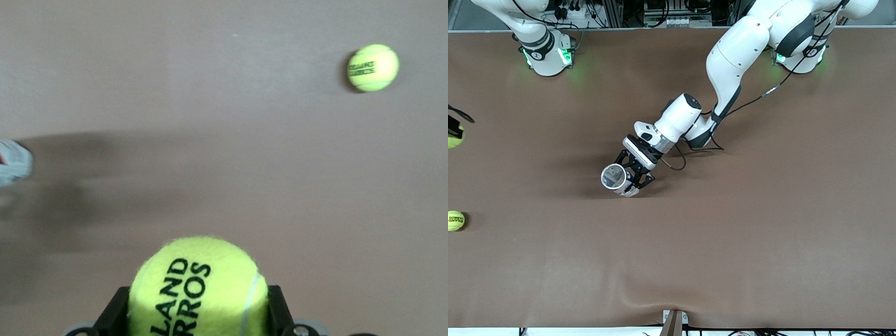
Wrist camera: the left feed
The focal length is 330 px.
Q: Which of the worktop located at (202,104) or the held ball located at (199,309) is the shorter distance from the camera? Answer in JSON.
A: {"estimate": "held ball"}
Q: What distance separates the held ball located at (199,309) from the worktop located at (202,104) in cm? Answer in JSON.
A: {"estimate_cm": 46.1}
Q: What depth does the camera see point (285,143) at in cm? Answer in JSON.
A: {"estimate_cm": 56.3}
Q: which of point (70,288) and point (143,291) does the camera see from farther away
Answer in JSON.
A: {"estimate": "point (70,288)"}
Q: What's the camera depth reading for point (52,275) in cm? Answer in JSON.
A: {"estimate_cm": 61.2}
Q: Check whether the distance from the camera to point (369,288) exceeds 200 cm. Answer in JSON.
A: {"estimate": false}
Q: what depth is point (256,86) at
Use cm. Answer in JSON.
A: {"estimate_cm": 54.2}
Q: Report the point-to-point distance between point (285,143) and point (143,291). Use cm. Answer in JSON.
A: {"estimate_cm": 46.8}
